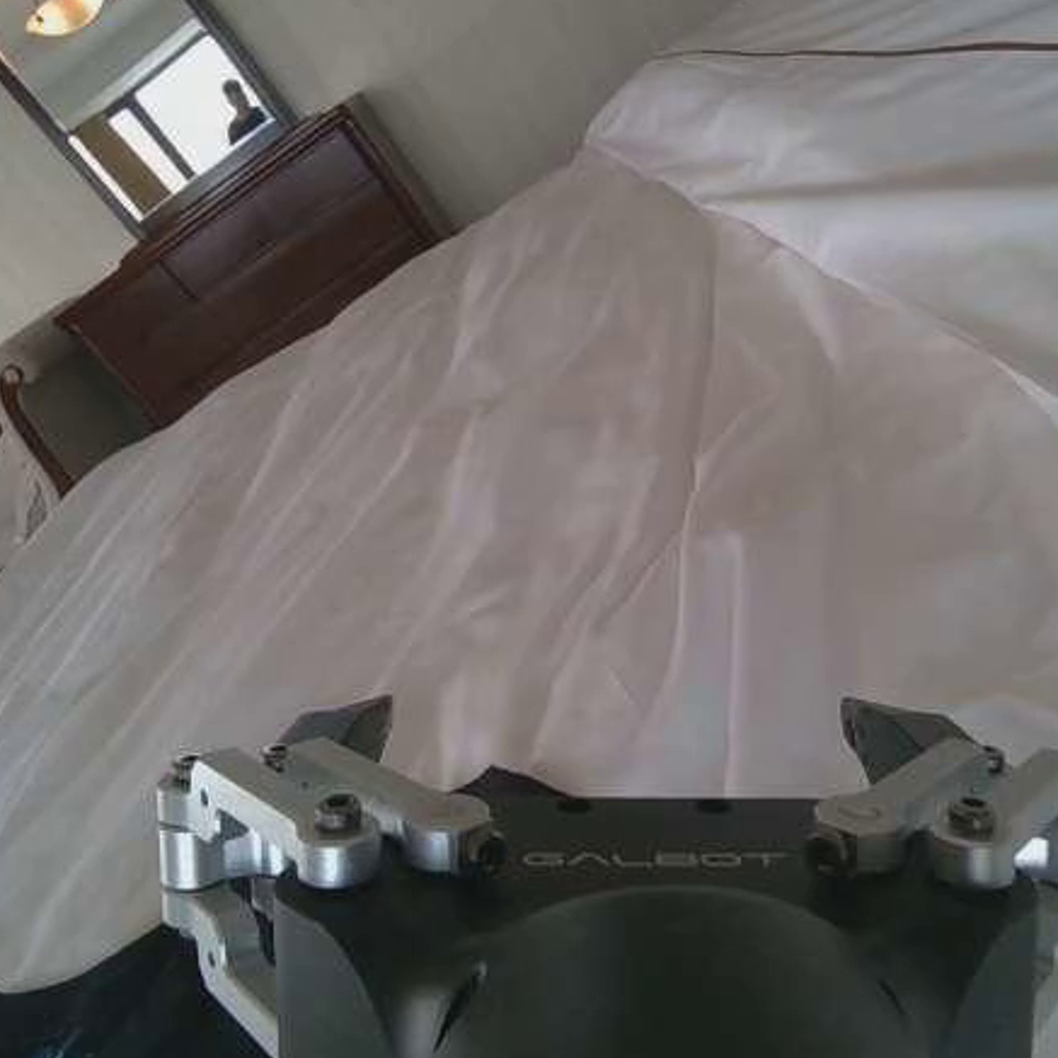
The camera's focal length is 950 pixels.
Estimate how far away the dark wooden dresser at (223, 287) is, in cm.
309.5
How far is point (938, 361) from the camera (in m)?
0.492
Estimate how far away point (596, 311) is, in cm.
80.8
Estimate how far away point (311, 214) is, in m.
2.917
